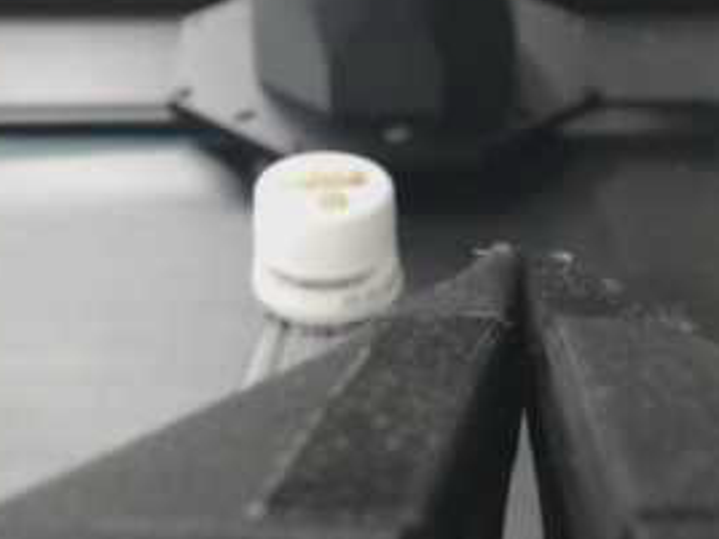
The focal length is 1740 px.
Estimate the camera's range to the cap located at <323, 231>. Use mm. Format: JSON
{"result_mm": 379}
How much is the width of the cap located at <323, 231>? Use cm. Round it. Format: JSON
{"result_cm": 3}
